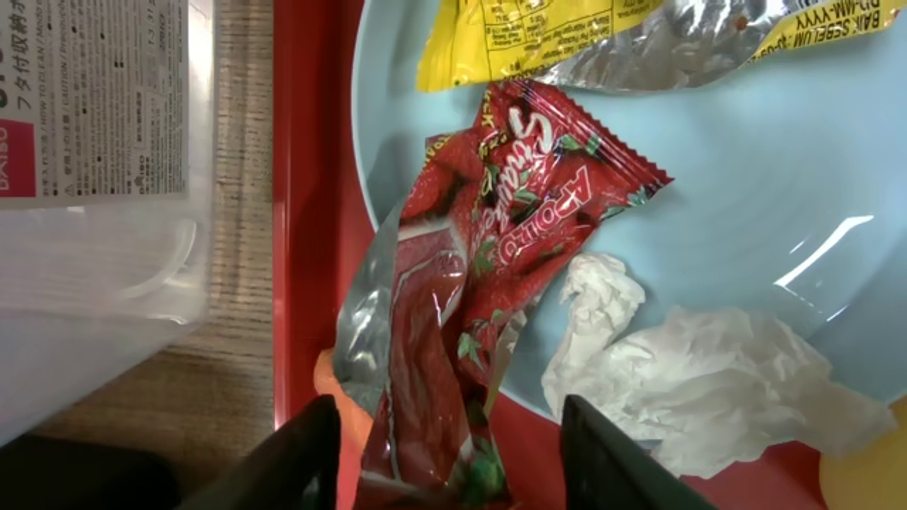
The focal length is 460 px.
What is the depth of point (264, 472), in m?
0.063
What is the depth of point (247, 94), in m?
0.145
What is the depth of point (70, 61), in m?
0.081
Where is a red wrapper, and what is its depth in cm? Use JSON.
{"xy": [527, 177], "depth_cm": 12.5}
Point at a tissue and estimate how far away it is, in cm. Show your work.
Location: (713, 384)
Opposite edges: (717, 473), (723, 311)
Apparent span = sqrt((723 - 717)^2 + (473 - 311)^2) = 162 px
True span ≈ 4.1 cm
Depth = focal length * true span / apparent span = 460 * 4.1 / 162 = 11.6 cm
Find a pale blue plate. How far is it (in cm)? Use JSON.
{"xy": [770, 234], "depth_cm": 13.7}
